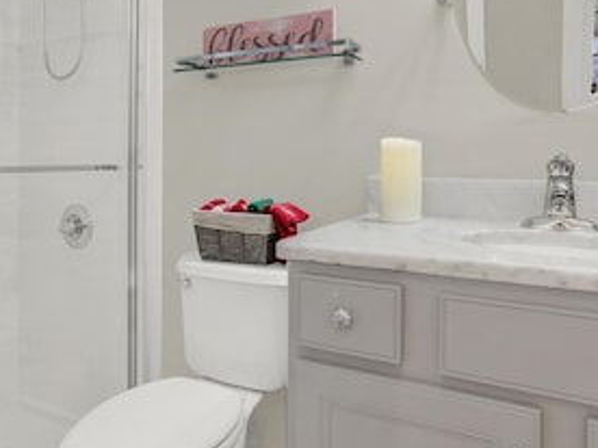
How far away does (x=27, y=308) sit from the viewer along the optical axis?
77.9 inches

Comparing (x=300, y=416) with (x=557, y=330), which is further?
(x=300, y=416)

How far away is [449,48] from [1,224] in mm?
1686

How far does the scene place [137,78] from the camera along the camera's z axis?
1.78 meters

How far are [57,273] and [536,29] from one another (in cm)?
179

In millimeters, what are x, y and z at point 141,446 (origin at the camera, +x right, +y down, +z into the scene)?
(-319, 440, 1080)

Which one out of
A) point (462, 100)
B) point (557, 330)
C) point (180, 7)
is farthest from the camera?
point (180, 7)

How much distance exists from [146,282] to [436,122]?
1135 mm

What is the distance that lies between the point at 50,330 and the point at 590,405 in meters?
1.81

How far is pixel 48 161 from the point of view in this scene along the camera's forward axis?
192 centimetres

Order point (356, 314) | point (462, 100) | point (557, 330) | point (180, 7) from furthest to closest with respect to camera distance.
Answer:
point (180, 7) → point (462, 100) → point (356, 314) → point (557, 330)

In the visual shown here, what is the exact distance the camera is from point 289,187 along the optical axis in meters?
1.56

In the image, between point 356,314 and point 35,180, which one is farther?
point 35,180

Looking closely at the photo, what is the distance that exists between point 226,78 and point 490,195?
88cm

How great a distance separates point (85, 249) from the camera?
6.25ft

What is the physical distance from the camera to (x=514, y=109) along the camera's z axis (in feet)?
4.20

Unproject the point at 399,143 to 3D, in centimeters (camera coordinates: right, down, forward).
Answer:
(23, -20, 120)

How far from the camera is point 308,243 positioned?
959 millimetres

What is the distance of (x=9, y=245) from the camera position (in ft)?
6.34

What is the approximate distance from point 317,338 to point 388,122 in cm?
70

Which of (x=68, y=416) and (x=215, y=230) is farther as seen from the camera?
(x=68, y=416)

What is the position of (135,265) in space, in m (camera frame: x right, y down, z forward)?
(-0.59, 0.13, 1.84)

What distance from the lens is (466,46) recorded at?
4.27 feet
